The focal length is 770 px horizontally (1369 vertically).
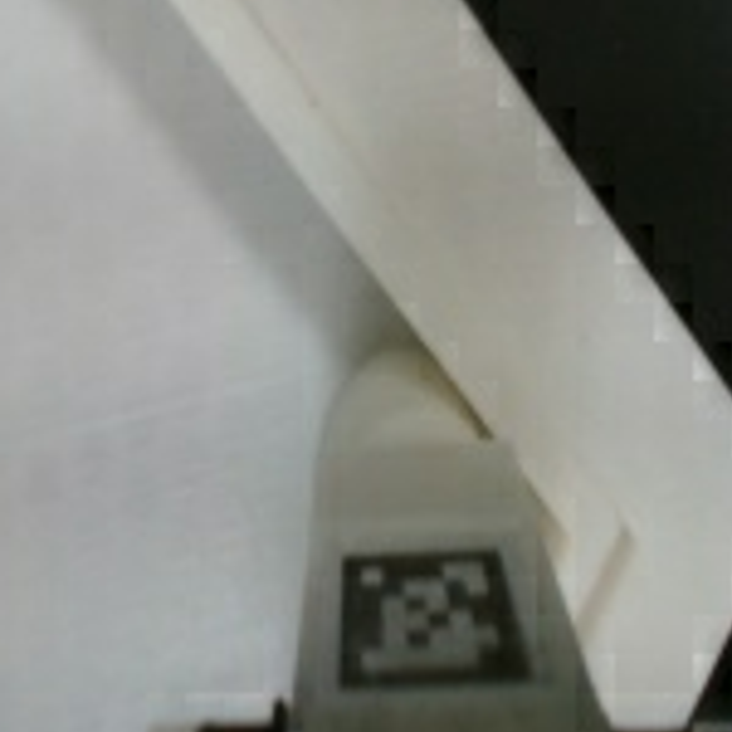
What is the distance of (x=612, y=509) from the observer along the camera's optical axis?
0.13 m

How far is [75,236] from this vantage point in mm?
145

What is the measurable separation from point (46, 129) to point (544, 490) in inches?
3.77

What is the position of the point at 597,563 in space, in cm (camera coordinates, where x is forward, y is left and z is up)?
(13.0, -3.9, -1.9)

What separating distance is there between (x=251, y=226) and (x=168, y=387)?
0.94 inches

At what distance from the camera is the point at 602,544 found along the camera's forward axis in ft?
0.42

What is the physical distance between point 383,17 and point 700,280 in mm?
76

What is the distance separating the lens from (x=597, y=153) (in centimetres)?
14.7

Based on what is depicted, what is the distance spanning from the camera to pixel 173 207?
145 mm

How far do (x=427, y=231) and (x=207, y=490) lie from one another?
5.8 cm

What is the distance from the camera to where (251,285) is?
0.484 ft

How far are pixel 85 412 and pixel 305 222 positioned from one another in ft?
0.15

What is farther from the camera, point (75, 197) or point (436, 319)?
point (75, 197)

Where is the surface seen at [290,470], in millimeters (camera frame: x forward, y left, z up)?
(153, 15, -12)

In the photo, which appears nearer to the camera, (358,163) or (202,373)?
(358,163)

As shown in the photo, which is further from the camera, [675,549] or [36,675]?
[36,675]

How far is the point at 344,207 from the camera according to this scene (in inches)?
4.72

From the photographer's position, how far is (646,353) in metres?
0.12

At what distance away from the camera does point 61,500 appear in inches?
5.97

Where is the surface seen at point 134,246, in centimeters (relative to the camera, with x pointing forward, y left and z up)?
(14.6, 4.3, 1.3)

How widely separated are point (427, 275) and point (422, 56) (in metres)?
0.02
